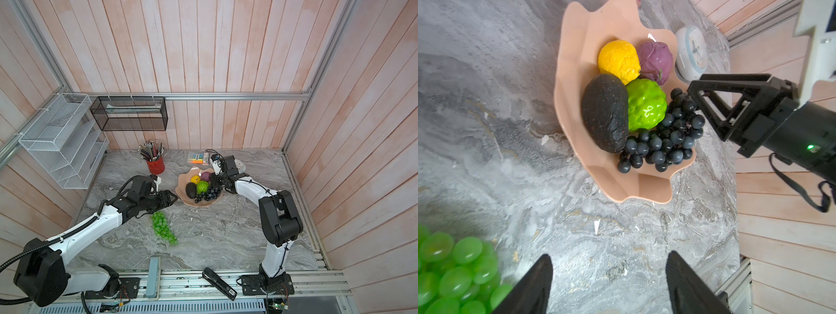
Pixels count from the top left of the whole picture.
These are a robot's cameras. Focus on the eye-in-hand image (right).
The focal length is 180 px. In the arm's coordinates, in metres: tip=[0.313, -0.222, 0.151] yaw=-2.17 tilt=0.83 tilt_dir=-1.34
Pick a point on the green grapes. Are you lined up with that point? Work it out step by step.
Green grapes: at (436, 269)
Where the gripper would land, going straight down: (536, 220)
Error right in the picture ≈ -0.078 m
Error up in the picture ≈ -0.017 m
Picture right, in the arm's axes = (cos(yaw), sin(yaw)) = (cos(-2.17), sin(-2.17)) = (-0.564, -0.826)
Picture up, in the arm's axes = (-sin(yaw), cos(yaw)) = (0.826, -0.564)
Move = error right × picture right + error up × picture up = -0.078 × (-0.564, -0.826) + (-0.017) × (0.826, -0.564) = (0.030, 0.074) m
Target = tip + move = (0.313, -0.222) + (0.030, 0.074) = (0.343, -0.148) m
Distance to move = √(0.030² + 0.074²) = 0.080 m
Lined up (within 0.02 m)? 0.080 ≥ 0.02, so no
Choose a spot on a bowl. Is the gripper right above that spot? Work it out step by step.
Bowl: at (577, 54)
Where the gripper would land, going straight down: (536, 220)
Error right in the picture ≈ 0.029 m
Error up in the picture ≈ 0.181 m
Picture right, in the arm's axes = (cos(yaw), sin(yaw)) = (cos(-2.17), sin(-2.17)) = (-0.564, -0.826)
Picture up, in the arm's axes = (-sin(yaw), cos(yaw)) = (0.826, -0.564)
Move = error right × picture right + error up × picture up = 0.029 × (-0.564, -0.826) + 0.181 × (0.826, -0.564) = (0.133, -0.126) m
Target = tip + move = (0.313, -0.222) + (0.133, -0.126) = (0.446, -0.348) m
Distance to move = √(0.133² + (-0.126)²) = 0.183 m
Lined up (within 0.02 m)? 0.183 ≥ 0.02, so no
